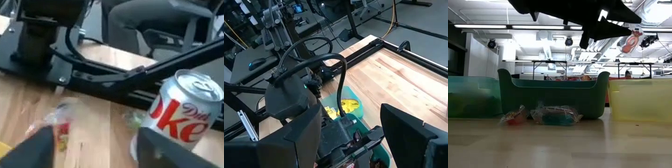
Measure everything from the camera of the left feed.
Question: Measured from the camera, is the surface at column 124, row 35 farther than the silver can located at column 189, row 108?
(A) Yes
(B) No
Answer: A

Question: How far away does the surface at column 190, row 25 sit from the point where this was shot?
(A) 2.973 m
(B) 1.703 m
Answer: B

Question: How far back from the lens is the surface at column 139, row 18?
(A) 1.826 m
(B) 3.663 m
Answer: A

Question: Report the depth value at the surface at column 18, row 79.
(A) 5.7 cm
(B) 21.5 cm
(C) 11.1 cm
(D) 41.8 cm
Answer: D

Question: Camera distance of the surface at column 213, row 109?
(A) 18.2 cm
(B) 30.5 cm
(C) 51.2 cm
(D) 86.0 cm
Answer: B

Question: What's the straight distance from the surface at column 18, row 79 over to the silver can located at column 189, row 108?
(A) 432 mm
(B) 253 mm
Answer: B

